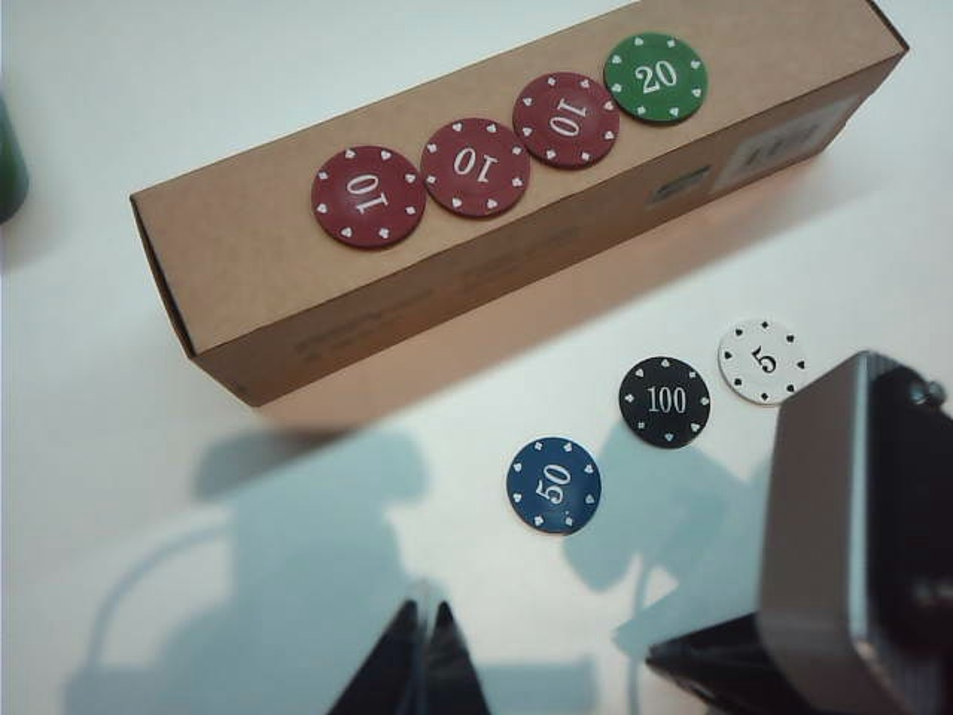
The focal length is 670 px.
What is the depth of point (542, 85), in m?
0.249
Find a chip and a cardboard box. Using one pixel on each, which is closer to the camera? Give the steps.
Chip: pixel (554, 484), depth: about 27.7 cm
Cardboard box: pixel (276, 306), depth: about 22.3 cm
Comparison: 22.3 < 27.7
Closer: cardboard box
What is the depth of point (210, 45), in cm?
32.7
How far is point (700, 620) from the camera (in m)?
0.267
